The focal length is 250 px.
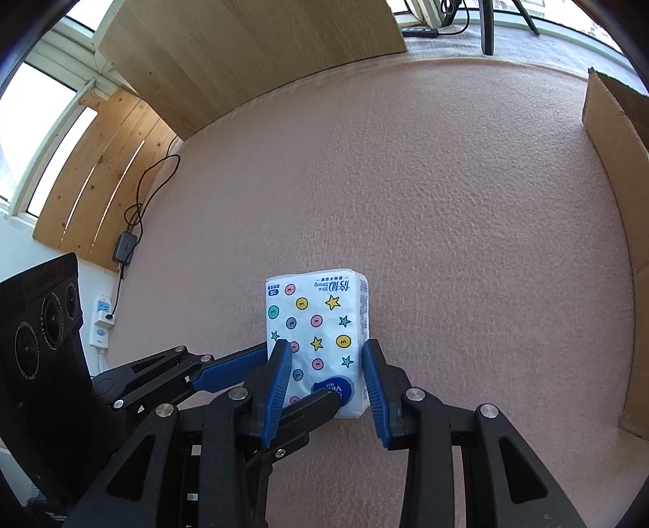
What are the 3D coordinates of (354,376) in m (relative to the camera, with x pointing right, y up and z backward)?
(0.014, -0.045, -0.114)

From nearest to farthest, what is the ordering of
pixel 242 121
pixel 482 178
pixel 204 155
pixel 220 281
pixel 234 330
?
pixel 482 178, pixel 234 330, pixel 220 281, pixel 242 121, pixel 204 155

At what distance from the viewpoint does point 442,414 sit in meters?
0.066

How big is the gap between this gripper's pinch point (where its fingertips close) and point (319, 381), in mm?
18

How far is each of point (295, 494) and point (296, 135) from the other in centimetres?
35.0

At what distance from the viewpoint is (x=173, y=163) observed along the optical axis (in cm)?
46.4

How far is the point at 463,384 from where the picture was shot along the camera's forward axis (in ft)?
0.386

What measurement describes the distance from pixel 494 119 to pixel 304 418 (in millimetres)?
256

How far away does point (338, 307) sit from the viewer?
120mm

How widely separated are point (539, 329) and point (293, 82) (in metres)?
0.454

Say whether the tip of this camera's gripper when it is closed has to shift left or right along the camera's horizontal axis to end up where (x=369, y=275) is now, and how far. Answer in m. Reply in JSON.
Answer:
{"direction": "right", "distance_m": 0.028}

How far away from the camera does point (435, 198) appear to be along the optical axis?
0.156 meters

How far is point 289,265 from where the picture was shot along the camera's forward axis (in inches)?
7.84

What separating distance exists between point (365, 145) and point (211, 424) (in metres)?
0.226

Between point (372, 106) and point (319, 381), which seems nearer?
point (319, 381)

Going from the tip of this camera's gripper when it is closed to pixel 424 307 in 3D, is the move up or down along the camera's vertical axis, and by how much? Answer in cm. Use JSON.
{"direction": "up", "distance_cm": 2.2}

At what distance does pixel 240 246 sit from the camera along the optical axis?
236 millimetres

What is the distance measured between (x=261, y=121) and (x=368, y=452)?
40.9 cm

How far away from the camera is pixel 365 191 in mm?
184

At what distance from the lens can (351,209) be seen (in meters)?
0.186

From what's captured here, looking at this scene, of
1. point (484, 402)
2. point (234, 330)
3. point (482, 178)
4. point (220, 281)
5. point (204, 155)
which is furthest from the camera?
point (204, 155)

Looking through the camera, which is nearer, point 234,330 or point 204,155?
point 234,330

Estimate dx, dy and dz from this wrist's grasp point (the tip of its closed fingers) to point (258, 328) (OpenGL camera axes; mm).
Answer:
(-56, -1, -68)

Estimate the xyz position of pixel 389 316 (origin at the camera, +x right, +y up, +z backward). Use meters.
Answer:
(0.039, -0.021, -0.151)

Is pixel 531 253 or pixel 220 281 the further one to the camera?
pixel 220 281

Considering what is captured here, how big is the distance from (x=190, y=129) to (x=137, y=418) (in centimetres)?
61.1

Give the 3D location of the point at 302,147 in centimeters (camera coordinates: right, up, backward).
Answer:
(-2.4, 14.3, -23.8)
